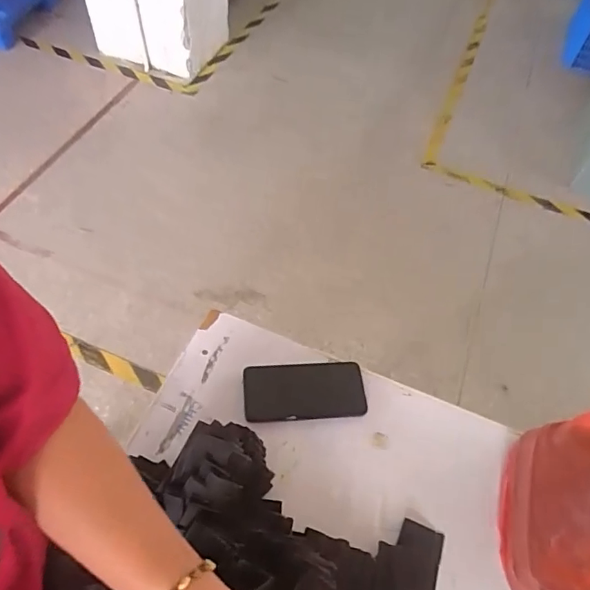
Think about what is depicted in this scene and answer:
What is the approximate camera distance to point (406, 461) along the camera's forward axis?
65.9 centimetres

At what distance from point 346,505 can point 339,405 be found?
0.125 m

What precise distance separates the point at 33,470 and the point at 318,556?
32.4cm

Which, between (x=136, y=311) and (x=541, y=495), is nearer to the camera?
(x=541, y=495)

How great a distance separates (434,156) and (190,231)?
1139 mm

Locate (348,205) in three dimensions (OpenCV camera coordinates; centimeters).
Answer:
(21.9, -36.5, 203.8)

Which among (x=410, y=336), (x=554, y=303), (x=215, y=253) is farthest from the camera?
(x=554, y=303)

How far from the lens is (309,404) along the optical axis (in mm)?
687

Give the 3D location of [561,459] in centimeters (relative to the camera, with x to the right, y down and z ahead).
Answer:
(29.4, 18.2, 56.4)

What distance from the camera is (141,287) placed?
1738 millimetres

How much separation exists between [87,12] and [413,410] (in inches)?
102.21

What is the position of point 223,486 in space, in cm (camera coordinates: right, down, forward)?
(-7.7, 20.4, 53.8)

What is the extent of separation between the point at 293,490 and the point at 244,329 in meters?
0.236

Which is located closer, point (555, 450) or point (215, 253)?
point (555, 450)

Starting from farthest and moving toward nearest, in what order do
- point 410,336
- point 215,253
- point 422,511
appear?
point 410,336 > point 215,253 > point 422,511

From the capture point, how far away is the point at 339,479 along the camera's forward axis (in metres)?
0.651

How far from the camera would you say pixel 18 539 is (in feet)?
1.147

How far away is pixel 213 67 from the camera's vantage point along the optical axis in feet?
8.192

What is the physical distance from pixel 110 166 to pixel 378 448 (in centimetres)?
191.3

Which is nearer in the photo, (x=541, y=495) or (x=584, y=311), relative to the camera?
(x=541, y=495)

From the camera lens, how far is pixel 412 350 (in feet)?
7.415

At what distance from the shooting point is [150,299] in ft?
5.619

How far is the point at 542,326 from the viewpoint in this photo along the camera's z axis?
2588 millimetres
